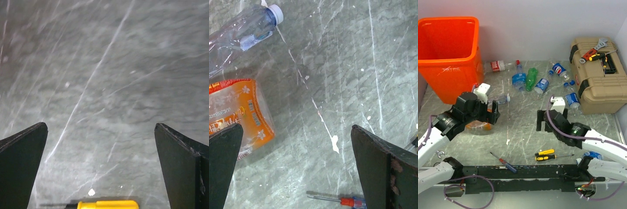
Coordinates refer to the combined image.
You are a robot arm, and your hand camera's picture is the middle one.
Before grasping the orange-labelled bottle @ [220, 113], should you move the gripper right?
No.
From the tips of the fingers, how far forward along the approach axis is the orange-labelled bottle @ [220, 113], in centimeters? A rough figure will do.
8 cm.
